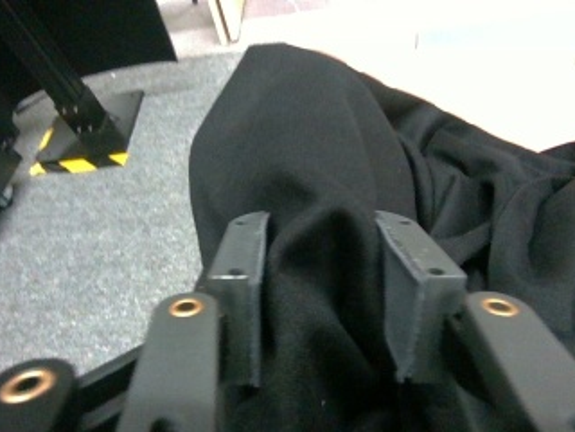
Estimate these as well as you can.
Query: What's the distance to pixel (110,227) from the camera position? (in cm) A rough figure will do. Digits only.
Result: 100
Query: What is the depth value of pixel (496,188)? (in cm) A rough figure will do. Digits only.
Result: 15
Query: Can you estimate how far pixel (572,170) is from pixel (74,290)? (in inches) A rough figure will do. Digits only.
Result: 39
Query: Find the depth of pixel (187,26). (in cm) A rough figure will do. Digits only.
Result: 158
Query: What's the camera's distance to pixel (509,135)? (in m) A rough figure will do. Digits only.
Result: 0.22
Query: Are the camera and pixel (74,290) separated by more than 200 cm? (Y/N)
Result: N
